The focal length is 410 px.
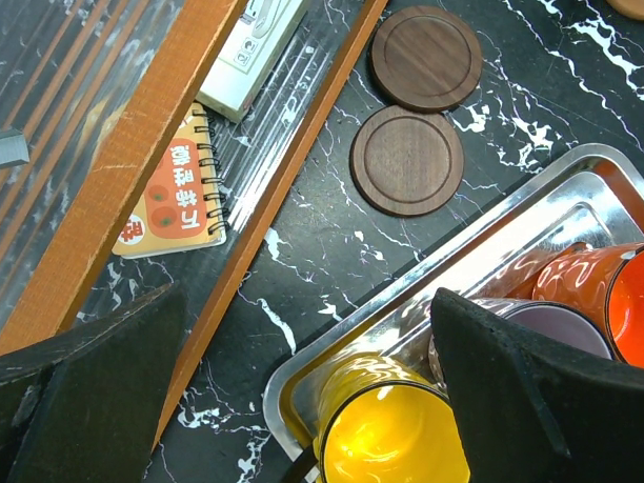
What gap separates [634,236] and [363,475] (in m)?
0.284

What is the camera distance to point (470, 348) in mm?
112

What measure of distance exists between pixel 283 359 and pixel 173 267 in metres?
0.110

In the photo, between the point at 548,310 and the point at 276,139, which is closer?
the point at 548,310

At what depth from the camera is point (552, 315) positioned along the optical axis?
0.249m

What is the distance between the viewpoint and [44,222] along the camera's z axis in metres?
0.307

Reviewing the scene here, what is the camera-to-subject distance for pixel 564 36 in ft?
1.133

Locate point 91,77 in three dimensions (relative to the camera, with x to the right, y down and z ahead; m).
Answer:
(-0.181, -0.129, 0.316)

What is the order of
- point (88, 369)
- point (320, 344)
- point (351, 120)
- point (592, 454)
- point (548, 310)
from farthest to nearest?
point (351, 120) > point (320, 344) > point (548, 310) > point (88, 369) > point (592, 454)

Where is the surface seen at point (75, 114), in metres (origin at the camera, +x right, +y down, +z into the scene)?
(-0.192, -0.099, 0.314)

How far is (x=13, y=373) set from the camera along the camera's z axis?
0.226 feet

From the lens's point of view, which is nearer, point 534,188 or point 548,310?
point 548,310

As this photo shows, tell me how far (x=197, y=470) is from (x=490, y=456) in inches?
10.81

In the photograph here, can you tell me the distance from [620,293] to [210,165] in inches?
12.96

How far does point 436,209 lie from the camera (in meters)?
0.324

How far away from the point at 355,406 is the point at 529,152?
0.244 meters

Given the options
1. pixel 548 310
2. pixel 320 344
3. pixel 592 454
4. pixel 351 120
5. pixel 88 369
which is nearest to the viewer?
pixel 592 454

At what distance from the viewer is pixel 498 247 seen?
329 millimetres

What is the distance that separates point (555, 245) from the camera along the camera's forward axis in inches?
13.09

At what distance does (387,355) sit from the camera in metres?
0.319

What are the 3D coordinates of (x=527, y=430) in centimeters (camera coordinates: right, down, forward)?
(4.1, 3.8, 8.2)

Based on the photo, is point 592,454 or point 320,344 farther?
point 320,344

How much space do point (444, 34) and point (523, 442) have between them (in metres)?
0.326
